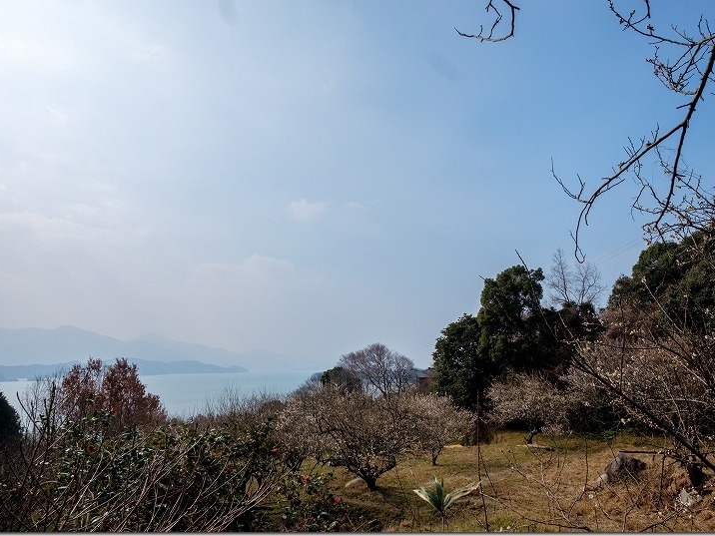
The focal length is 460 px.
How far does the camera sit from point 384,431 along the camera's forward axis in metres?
7.60

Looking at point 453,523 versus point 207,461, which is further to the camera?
point 453,523

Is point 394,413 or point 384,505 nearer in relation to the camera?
point 384,505

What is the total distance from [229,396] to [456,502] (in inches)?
278

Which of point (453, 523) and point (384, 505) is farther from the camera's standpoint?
point (384, 505)

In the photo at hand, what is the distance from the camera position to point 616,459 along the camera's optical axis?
18.5 feet

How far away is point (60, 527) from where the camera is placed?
1478mm

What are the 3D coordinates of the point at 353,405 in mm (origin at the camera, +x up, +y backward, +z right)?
(-2427, -8040, -77)

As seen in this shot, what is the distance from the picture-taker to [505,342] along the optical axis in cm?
1336

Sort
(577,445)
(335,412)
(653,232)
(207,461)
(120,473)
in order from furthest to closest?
(577,445) → (335,412) → (207,461) → (120,473) → (653,232)

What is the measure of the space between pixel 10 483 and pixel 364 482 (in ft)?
17.7

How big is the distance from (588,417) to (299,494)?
813cm

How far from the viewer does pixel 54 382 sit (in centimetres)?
107

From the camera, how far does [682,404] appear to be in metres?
1.90

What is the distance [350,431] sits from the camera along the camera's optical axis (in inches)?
290

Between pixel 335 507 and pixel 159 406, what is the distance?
9.39 metres

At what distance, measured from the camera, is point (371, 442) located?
7257mm

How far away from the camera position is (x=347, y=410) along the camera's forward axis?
798cm

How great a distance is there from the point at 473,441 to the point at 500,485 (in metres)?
8.30

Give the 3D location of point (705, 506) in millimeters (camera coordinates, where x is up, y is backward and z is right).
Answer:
(-1721, -3250, 2507)

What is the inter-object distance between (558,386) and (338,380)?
41.2ft

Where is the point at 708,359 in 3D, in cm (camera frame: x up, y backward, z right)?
(-29, -142, 110)

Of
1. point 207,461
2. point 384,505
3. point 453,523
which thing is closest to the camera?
point 207,461
